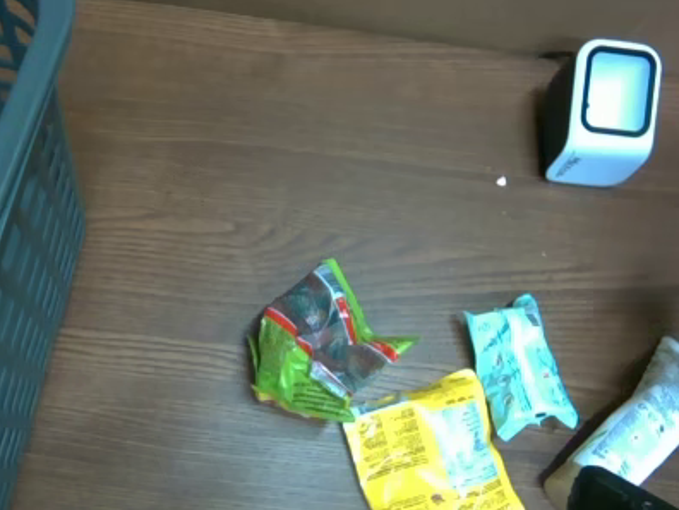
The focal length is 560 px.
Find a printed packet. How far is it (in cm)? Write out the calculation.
Position in the image: (319, 351)
Opposite edges: (269, 304), (357, 389)
Apparent size = √((357 - 269)² + (389 - 304)²) = 122 px
Real size ≈ 10.5 cm
Depth = focal length × real size / apparent size = 560 × 10.5 / 122 = 48.2 cm
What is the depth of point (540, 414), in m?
0.489
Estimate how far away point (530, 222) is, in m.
0.584
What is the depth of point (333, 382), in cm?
46.7
